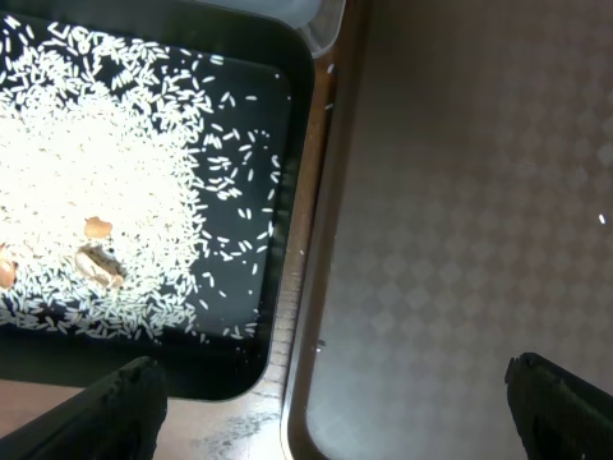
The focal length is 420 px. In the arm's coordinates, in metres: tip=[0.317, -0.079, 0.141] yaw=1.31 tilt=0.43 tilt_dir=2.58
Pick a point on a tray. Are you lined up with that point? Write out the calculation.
Tray: at (212, 363)
Spot straight below the gripper: (297, 277)
Error right in the picture ≈ -0.049 m
Error up in the picture ≈ -0.048 m
Picture right, in the arm's axes = (cos(yaw), sin(yaw)) = (cos(1.31), sin(1.31)) = (0.258, 0.966)
Picture up, in the arm's axes = (-sin(yaw), cos(yaw)) = (-0.966, 0.258)
Move = error right * picture right + error up * picture up = -0.049 * (0.258, 0.966) + (-0.048) * (-0.966, 0.258) = (0.034, -0.060) m
New position = tip + move = (0.317, -0.079) + (0.034, -0.060) = (0.351, -0.139) m
Length of the move = sqrt(0.034^2 + (-0.060)^2) = 0.069 m
Lined up (within 0.02 m)? 0.069 >= 0.02, so no
